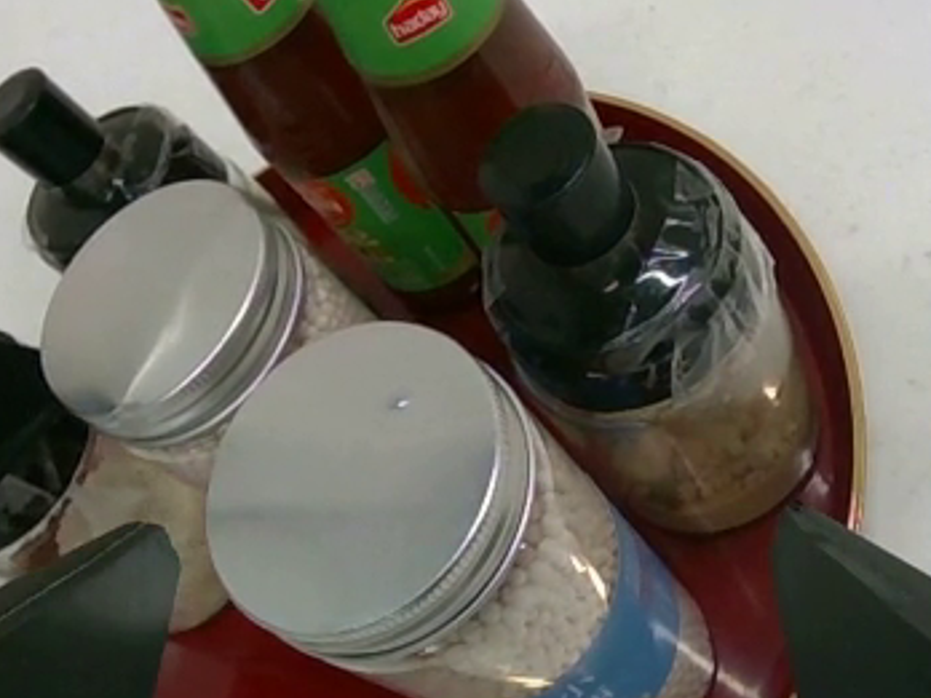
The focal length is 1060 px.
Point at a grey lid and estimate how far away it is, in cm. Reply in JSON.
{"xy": [169, 316], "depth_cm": 20.8}
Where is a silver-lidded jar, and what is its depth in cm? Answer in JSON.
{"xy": [402, 528], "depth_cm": 16.5}
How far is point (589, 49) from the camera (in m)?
0.411
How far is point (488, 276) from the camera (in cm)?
23.7
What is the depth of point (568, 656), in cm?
20.3
